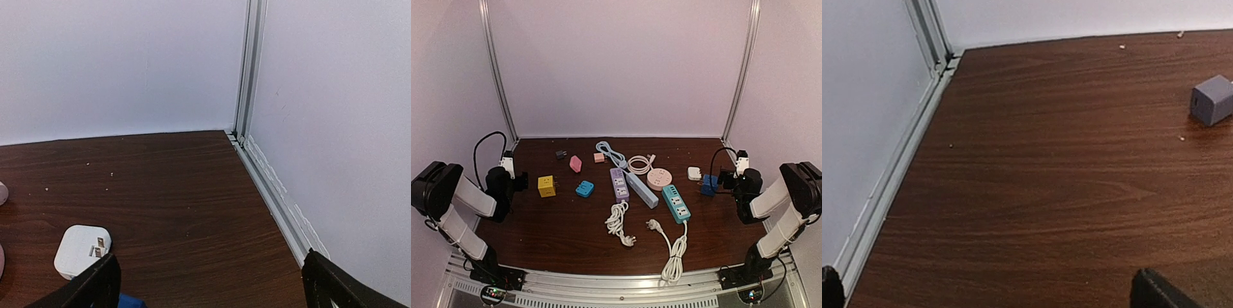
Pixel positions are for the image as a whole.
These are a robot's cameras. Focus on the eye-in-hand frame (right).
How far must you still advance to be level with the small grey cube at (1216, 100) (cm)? approximately 15.5 cm
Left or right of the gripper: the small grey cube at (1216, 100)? right
